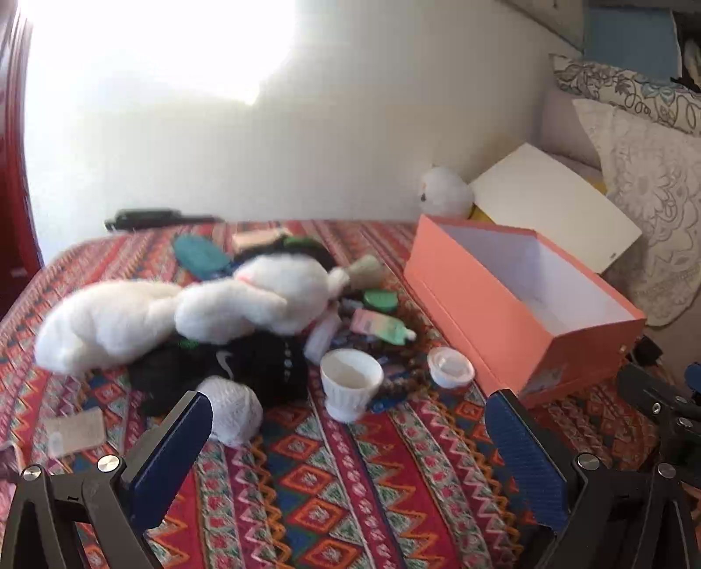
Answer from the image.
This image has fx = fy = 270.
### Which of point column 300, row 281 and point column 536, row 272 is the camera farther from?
point column 536, row 272

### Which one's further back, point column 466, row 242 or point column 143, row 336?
point column 466, row 242

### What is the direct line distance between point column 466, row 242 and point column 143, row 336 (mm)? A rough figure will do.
552 mm

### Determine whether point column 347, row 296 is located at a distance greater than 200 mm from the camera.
yes

